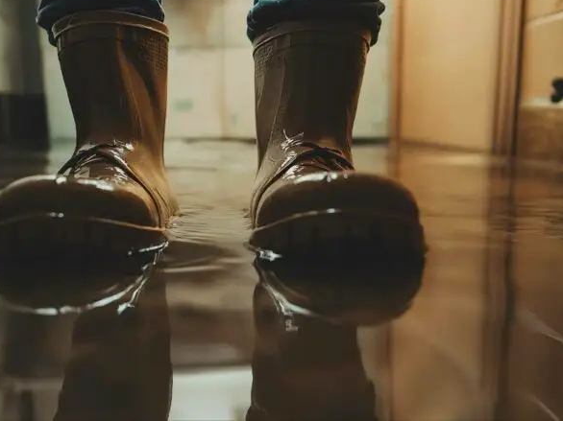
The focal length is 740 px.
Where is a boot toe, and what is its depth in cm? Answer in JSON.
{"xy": [73, 217], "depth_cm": 46.8}
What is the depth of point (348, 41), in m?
0.556
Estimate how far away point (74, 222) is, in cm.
46.9
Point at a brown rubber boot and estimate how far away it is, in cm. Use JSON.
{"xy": [105, 150], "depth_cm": 55.1}
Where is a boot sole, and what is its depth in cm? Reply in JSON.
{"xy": [69, 237], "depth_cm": 46.9}
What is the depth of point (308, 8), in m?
0.549
